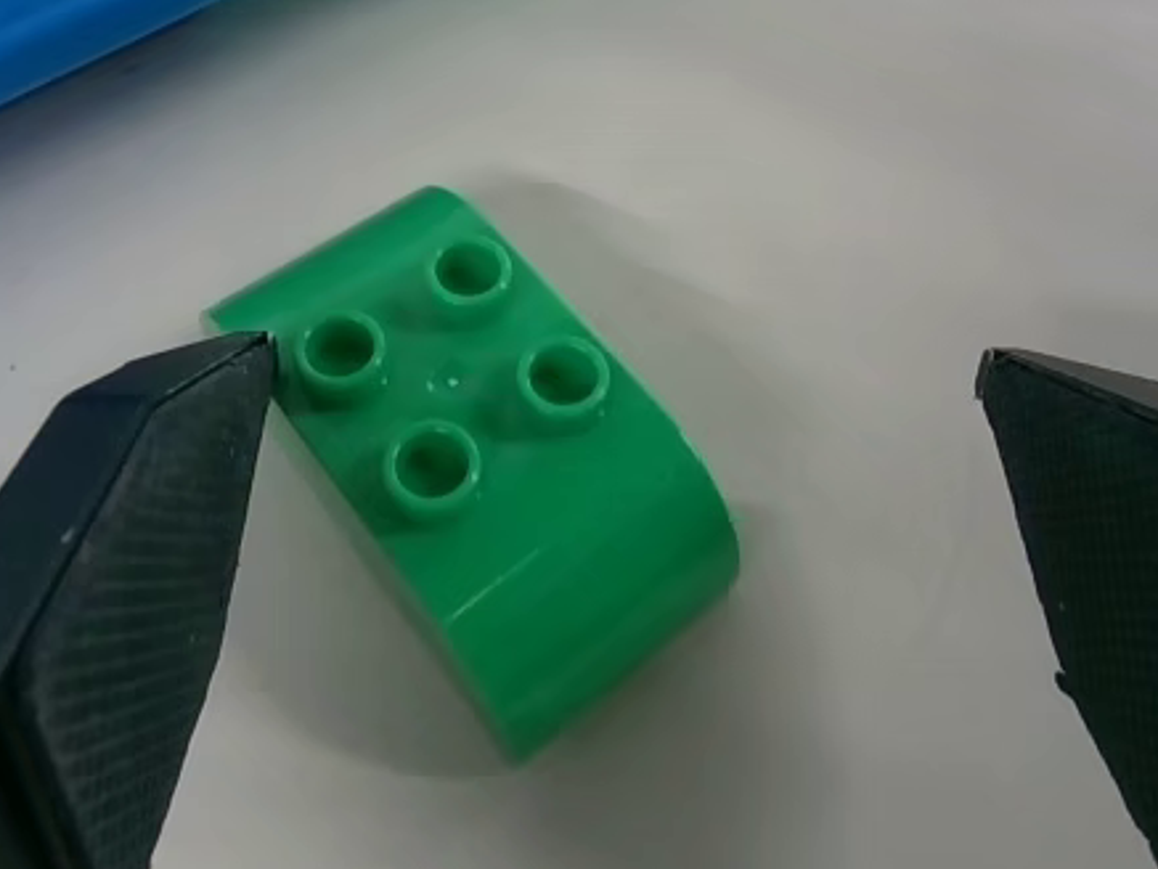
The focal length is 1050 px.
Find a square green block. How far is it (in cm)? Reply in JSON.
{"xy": [544, 520], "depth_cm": 10.7}
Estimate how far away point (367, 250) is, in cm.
12.4
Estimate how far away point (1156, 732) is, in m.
0.072
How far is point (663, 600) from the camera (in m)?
0.110
